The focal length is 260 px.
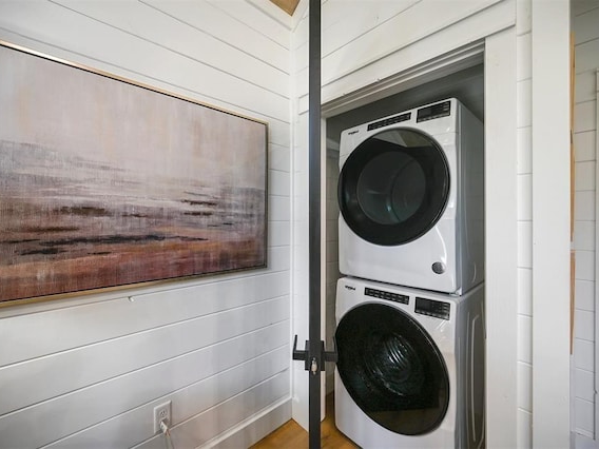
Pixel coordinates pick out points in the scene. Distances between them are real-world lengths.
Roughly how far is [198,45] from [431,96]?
137 centimetres

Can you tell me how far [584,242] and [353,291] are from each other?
3.30 feet

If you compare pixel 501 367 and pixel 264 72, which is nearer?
pixel 501 367

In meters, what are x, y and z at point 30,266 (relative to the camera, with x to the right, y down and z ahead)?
(-0.84, 0.13, 0.76)

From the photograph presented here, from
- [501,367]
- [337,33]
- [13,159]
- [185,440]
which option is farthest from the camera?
[337,33]

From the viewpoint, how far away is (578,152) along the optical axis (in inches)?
46.3

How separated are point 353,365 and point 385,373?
156 mm

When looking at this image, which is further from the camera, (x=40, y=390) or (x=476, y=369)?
(x=476, y=369)

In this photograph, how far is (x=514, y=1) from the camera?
2.75 ft

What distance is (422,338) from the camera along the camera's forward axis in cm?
111

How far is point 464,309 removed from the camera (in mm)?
1107

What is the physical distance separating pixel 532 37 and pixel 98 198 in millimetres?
1494

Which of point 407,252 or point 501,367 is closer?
point 501,367

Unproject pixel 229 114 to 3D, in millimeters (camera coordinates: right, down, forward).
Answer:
(-346, -539, 1244)

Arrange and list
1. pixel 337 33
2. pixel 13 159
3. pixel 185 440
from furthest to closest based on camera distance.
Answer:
pixel 337 33
pixel 185 440
pixel 13 159

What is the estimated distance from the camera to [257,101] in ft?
4.61

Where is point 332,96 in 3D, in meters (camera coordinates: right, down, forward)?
(0.17, -0.67, 1.36)

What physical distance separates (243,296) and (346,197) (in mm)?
763

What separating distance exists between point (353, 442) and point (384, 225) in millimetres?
1158

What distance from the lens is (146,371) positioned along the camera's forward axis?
1010 mm

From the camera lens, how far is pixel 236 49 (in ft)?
4.30

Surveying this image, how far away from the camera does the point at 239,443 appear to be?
131 centimetres

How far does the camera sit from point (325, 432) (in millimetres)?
1489
